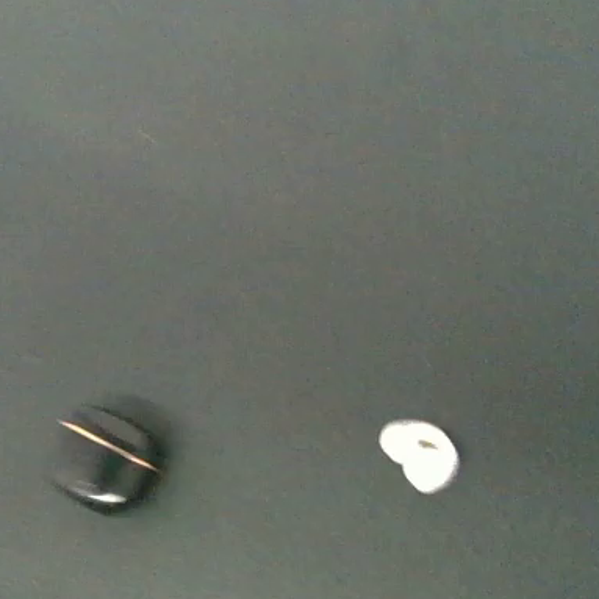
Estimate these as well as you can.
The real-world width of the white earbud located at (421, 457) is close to 2 cm.
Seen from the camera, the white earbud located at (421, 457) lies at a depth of 27 cm.
